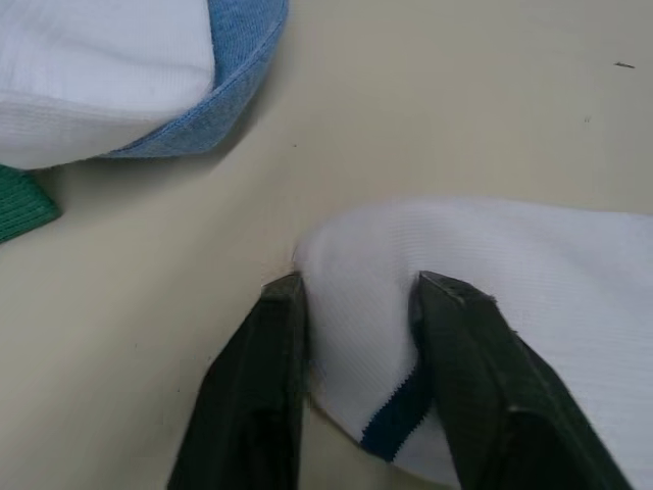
[INFO] depth at the spot at (161,155): 11.0 centimeters
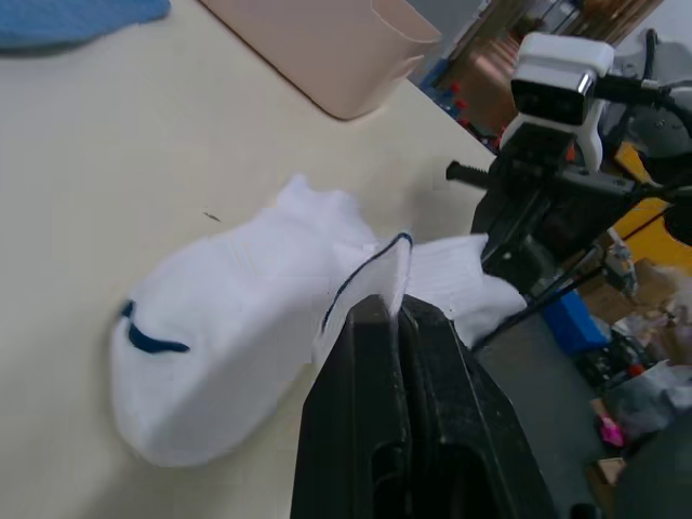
[INFO] depth at the spot at (244,210): 26.0 centimeters
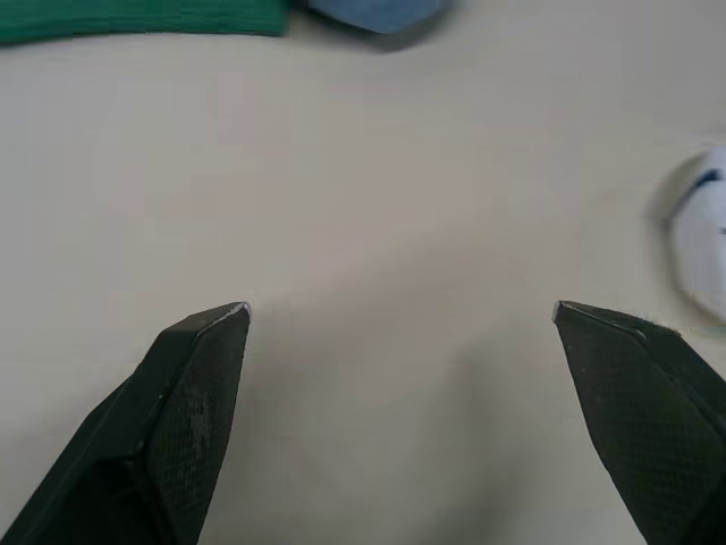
[INFO] depth at the spot at (208,478): 7.3 centimeters
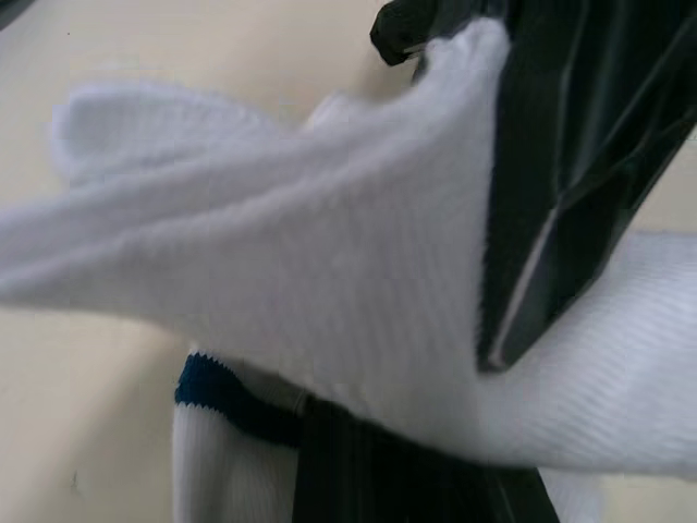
[INFO] depth at the spot at (162,350): 10.7 centimeters
